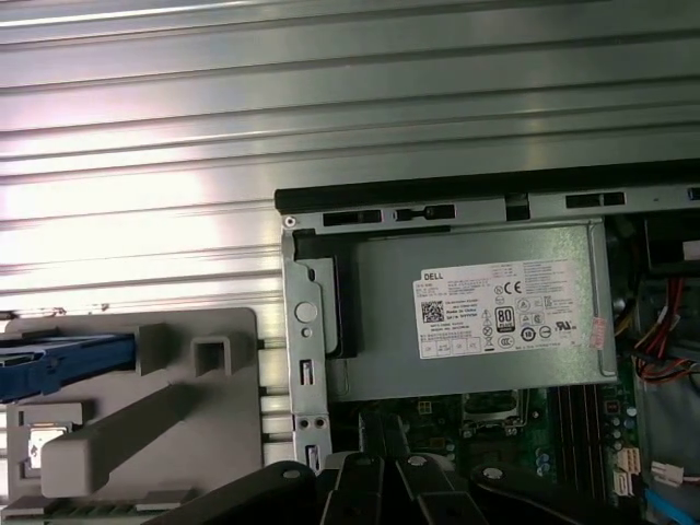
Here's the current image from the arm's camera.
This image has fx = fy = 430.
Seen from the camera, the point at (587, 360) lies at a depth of 20 cm.
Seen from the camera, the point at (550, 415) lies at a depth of 34 cm.
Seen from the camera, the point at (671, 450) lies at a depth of 35 cm.
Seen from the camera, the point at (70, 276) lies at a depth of 38 cm.
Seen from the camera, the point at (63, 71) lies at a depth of 38 cm.
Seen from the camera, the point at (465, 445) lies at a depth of 34 cm.
